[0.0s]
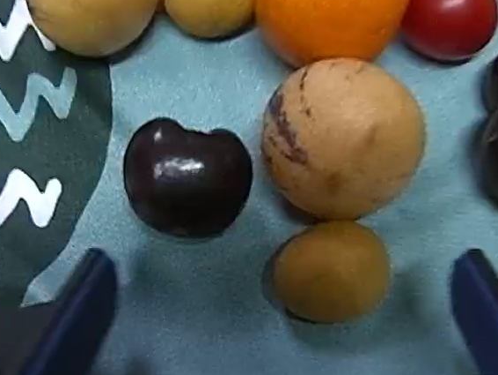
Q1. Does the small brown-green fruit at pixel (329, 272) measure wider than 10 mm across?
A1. yes

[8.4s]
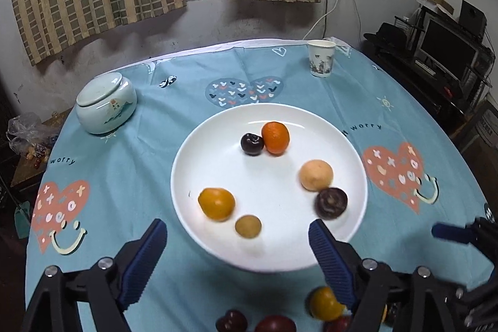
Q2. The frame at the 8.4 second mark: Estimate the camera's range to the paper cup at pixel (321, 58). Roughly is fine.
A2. 413 mm or so.

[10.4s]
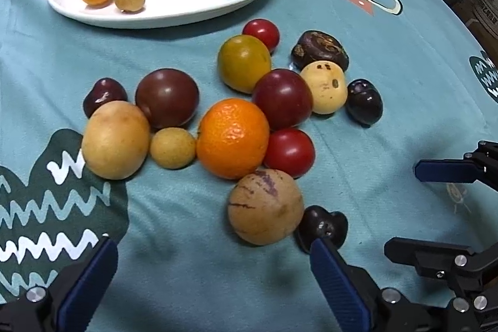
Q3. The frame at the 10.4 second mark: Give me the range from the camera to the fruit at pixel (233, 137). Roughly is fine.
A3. It's 140 mm away.

